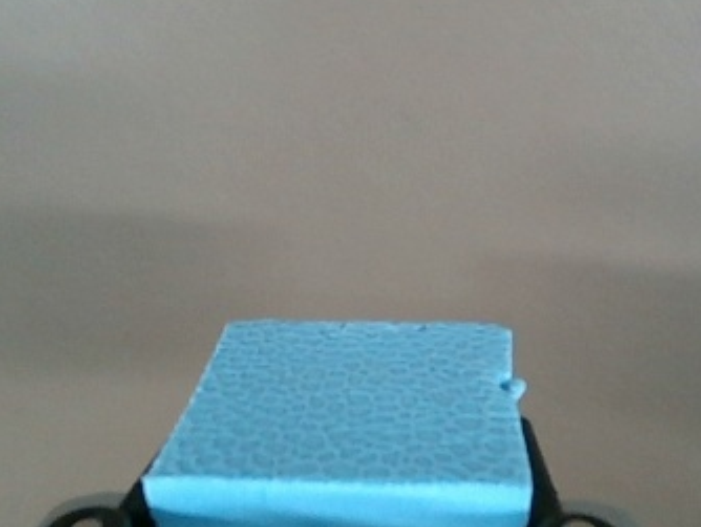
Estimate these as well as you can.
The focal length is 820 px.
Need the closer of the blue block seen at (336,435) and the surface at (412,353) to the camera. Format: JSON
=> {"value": "blue block seen at (336,435)"}
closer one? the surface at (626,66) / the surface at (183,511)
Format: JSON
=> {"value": "surface at (183,511)"}
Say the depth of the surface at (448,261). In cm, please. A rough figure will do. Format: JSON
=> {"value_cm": 37}
